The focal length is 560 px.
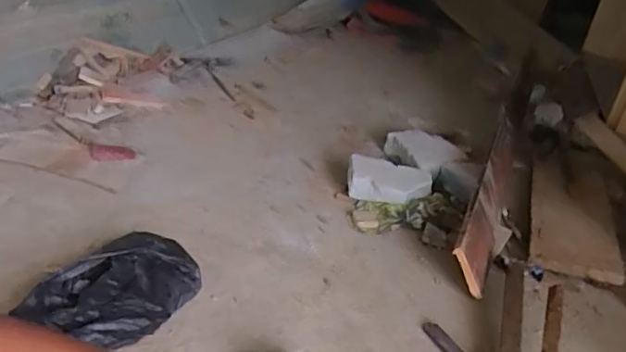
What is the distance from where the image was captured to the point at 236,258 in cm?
117.8

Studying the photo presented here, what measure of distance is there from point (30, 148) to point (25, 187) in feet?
0.583

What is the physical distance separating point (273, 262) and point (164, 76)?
3.490 feet

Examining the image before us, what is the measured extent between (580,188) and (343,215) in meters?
0.777

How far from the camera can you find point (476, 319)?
1.074 meters

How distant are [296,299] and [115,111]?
93.1 cm

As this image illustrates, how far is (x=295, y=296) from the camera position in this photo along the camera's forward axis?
1.081 m

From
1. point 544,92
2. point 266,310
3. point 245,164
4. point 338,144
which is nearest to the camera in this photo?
point 266,310

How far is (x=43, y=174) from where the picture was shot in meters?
1.363

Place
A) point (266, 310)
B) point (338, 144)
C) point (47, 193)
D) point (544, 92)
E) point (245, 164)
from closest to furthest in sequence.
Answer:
1. point (266, 310)
2. point (47, 193)
3. point (245, 164)
4. point (338, 144)
5. point (544, 92)

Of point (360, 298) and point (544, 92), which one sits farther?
point (544, 92)

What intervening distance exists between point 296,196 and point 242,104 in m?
0.491

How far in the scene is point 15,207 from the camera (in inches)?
47.70

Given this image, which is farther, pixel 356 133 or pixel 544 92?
pixel 544 92

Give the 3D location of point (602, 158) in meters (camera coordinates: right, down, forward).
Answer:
(0.879, -0.052, 1.713)

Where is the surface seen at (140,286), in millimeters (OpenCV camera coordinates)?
(-308, 197, 1006)

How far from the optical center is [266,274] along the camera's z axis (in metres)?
1.124

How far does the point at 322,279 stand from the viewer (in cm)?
113.2

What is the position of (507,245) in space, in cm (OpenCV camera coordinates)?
(44.8, 15.9, 130.1)

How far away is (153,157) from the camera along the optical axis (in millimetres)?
1601

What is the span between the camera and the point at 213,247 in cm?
123.0

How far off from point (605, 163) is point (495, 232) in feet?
2.133

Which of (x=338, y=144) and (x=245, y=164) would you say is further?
(x=338, y=144)
